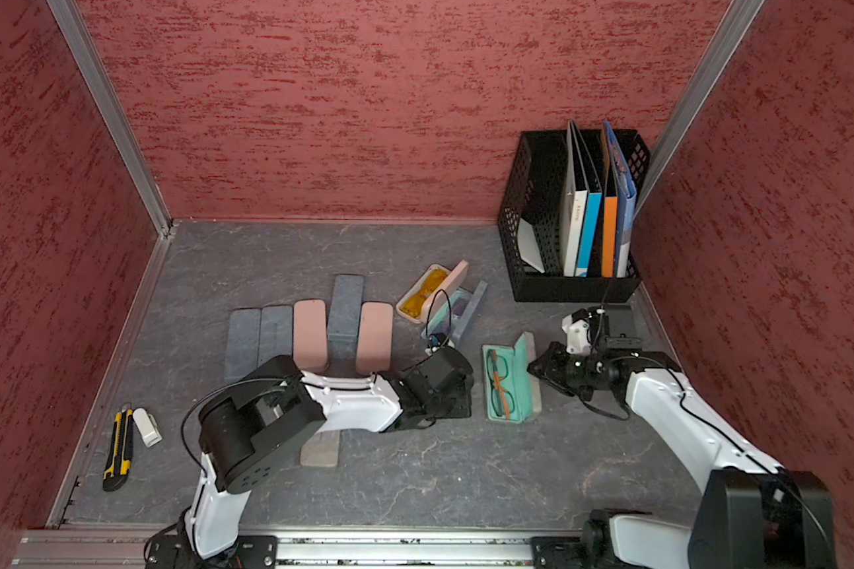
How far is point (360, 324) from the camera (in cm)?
100.6
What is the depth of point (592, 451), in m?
0.88
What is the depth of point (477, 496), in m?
0.82
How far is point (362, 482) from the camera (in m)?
0.84
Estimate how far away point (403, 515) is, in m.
0.81
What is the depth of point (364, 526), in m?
0.80
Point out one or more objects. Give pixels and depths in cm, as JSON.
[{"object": "black mesh file holder", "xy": [530, 223], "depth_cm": 121.8}, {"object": "white book", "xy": [573, 210], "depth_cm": 90.1}, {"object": "cyan book", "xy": [589, 246], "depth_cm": 96.8}, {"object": "orange book", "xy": [609, 208], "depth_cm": 88.7}, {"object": "blue book", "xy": [625, 204], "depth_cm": 86.7}]
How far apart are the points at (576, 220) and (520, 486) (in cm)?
49.7
